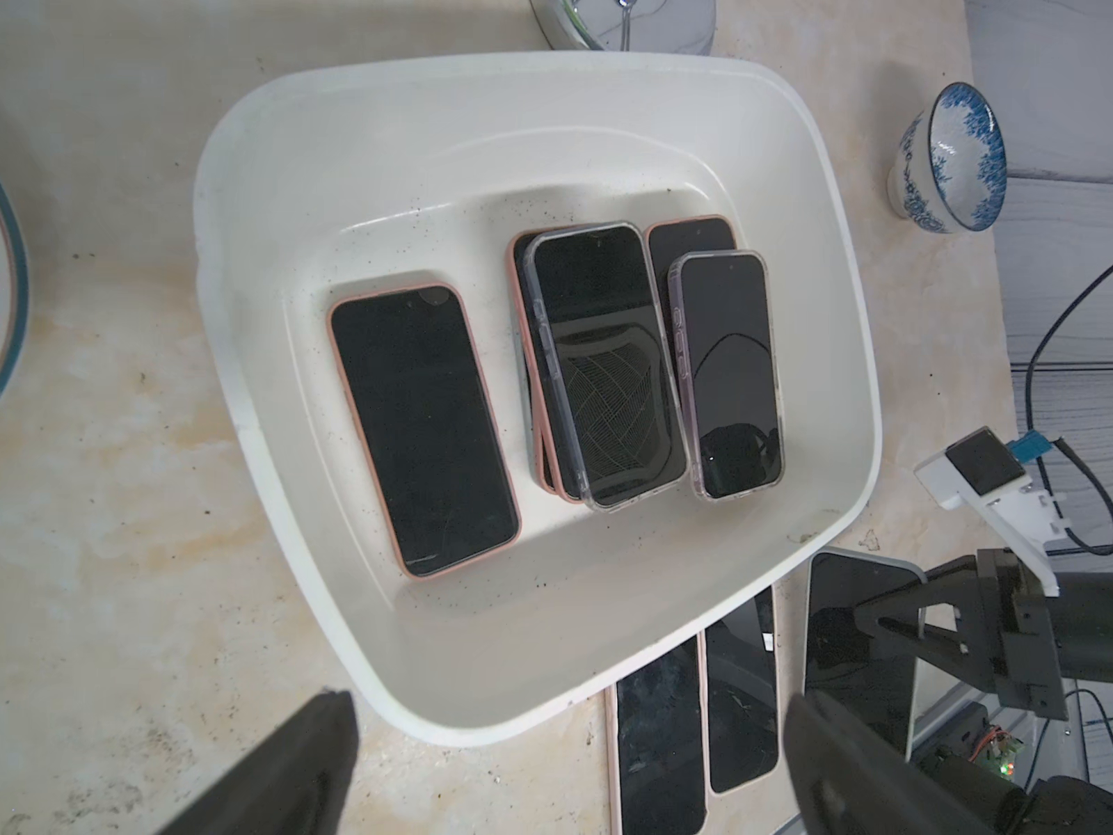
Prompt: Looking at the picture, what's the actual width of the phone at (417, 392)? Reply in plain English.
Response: I'd say 2.8 inches.

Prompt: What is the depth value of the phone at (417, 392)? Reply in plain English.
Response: I'd say 10.1 inches.

